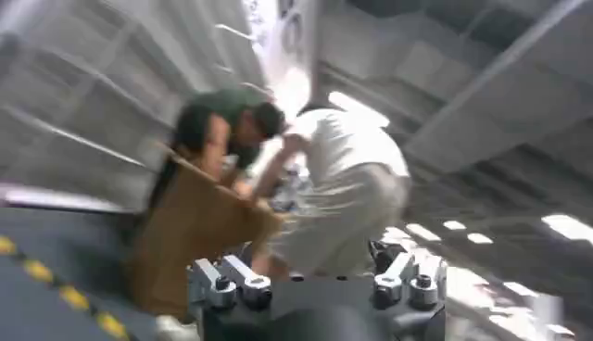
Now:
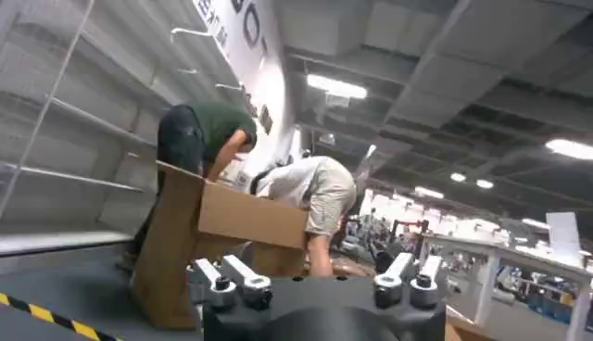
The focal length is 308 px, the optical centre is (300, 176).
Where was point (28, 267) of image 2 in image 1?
[34, 221]
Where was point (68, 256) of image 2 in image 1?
[71, 218]
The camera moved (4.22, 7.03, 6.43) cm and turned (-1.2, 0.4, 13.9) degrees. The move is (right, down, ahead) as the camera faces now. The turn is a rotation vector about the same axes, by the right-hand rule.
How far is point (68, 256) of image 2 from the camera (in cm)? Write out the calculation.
Match in image 1: (71, 218)
Lens distortion: small
With the camera's turn undone = (71, 218) rotated by (1.2, -0.4, -13.9) degrees = (85, 266)
Disparity in x = 85 - 68 = 17 px
Pixels from centre = 85 - 300 = -215 px
Depth = (focal length * move right - pixels from centre * move ahead) / disparity = (308 * 4.22 - (-215) * 6.43) / 17 = (1299.76 - (-1382.45)) / 17 = 2682.21 / 17 = 157.8 cm
